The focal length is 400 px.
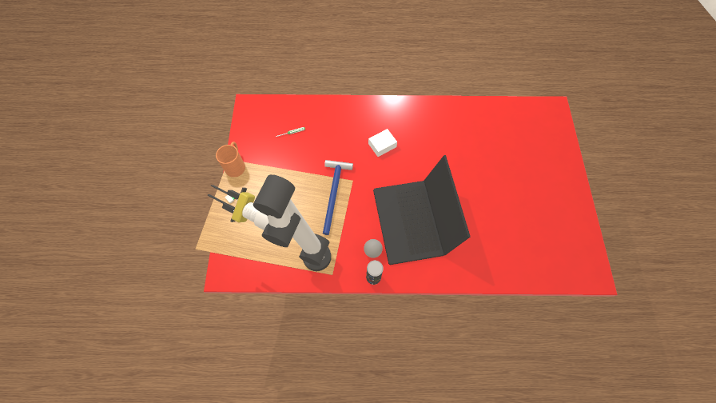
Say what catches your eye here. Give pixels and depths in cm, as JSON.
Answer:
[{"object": "hammer", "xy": [334, 190], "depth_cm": 151.5}, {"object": "box", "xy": [382, 142], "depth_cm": 158.7}, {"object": "can", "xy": [374, 272], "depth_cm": 127.9}, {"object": "ball", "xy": [373, 248], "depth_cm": 138.3}]

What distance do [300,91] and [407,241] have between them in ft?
5.80

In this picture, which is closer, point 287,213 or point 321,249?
point 287,213

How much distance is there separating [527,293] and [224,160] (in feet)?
4.03

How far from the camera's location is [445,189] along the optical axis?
1390 mm

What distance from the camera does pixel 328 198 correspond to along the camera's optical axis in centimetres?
152.9

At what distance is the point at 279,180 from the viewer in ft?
3.23

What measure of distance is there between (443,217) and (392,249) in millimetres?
216

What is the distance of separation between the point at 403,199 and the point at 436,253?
0.24 meters

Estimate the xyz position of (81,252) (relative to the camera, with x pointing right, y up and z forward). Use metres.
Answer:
(-1.643, -0.301, 2.348)

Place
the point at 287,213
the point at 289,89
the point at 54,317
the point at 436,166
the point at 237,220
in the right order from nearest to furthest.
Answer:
the point at 287,213 → the point at 237,220 → the point at 436,166 → the point at 54,317 → the point at 289,89

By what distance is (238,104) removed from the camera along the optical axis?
171.3 centimetres

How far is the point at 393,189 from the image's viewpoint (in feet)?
5.03

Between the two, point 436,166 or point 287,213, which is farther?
point 436,166

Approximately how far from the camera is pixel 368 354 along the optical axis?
2121 mm

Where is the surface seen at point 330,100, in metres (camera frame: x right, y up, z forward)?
(-0.120, 0.440, 1.722)

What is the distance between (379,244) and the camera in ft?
4.59

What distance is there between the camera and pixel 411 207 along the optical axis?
1.50 m
